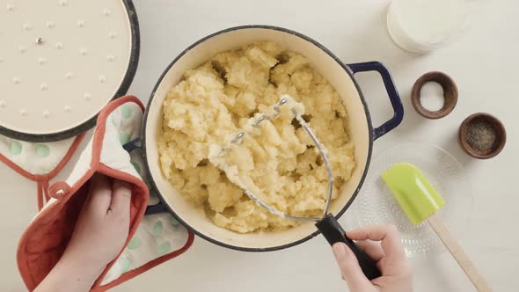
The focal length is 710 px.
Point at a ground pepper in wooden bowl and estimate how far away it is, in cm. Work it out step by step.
Location: (482, 135)
Edge pixels: (460, 126), (504, 145)
Apparent size = √((504 − 460)² + (145 − 126)²) = 48 px
Physical size ≈ 6.0 cm
Depth = focal length × physical size ÷ apparent size = 710 × 6.0 ÷ 48 = 88.8 cm
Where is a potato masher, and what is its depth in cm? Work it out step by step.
Location: (327, 218)
Edge pixels: (253, 121), (373, 278)
Apparent size = √((373 − 253)² + (278 − 121)²) = 198 px
Physical size ≈ 20.5 cm
Depth = focal length × physical size ÷ apparent size = 710 × 20.5 ÷ 198 = 73.5 cm
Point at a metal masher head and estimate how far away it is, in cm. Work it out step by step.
Location: (317, 144)
Edge pixels: (273, 107), (308, 221)
Apparent size = √((308 − 273)² + (221 − 107)²) = 119 px
Physical size ≈ 13.0 cm
Depth = focal length × physical size ÷ apparent size = 710 × 13.0 ÷ 119 = 77.6 cm
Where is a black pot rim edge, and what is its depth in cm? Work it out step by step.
Location: (271, 28)
Edge pixels: (176, 218), (336, 56)
Apparent size = √((336 − 176)² + (218 − 56)²) = 228 px
Physical size ≈ 25.1 cm
Depth = focal length × physical size ÷ apparent size = 710 × 25.1 ÷ 228 = 78.2 cm
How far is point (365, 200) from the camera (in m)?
0.901
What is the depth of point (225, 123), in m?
0.809
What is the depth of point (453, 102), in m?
0.872
